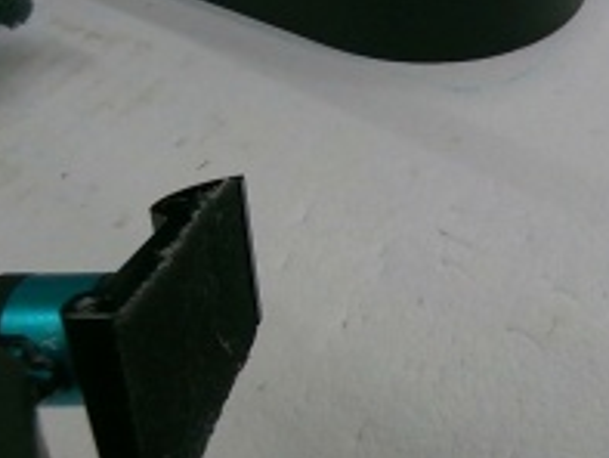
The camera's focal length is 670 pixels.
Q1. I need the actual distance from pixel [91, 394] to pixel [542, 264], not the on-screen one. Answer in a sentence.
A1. It comes to 147 mm.

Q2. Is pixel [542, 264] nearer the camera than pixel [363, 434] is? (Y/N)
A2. N.

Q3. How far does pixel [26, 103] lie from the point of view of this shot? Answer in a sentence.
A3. Pixel [26, 103] sits about 266 mm away.

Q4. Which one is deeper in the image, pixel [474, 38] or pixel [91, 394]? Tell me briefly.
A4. Pixel [474, 38].

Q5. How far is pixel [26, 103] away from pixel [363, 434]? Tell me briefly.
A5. About 179 mm, straight-line.

